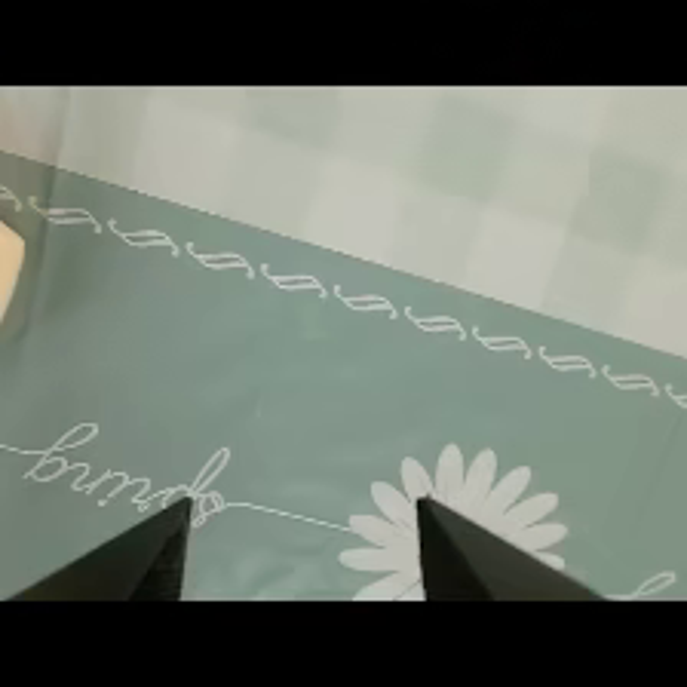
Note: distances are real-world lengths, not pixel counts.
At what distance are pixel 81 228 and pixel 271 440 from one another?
5.31 inches

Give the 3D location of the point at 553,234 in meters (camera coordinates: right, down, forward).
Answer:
(0.121, -0.070, 0.334)

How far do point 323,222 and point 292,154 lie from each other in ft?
0.108

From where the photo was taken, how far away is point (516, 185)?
1.071 ft

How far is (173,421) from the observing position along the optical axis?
0.347m

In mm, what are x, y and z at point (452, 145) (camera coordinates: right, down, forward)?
(70, -108, 320)

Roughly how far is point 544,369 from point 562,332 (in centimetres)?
2.0

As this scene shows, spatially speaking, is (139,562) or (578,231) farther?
(578,231)

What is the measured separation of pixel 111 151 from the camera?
1.019ft

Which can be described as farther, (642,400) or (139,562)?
(642,400)

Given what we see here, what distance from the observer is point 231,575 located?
1.222ft

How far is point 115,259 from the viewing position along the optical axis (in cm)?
32.4

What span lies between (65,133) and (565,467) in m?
0.292

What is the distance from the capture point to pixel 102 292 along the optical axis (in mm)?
327

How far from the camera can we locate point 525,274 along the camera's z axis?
339mm

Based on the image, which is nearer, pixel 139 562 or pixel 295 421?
pixel 139 562

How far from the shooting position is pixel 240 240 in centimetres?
32.5

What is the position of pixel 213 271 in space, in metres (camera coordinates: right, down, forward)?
(-0.040, -0.052, 0.328)

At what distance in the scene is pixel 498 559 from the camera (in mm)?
150

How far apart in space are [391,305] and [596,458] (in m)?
0.138

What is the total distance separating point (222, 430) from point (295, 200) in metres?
0.117
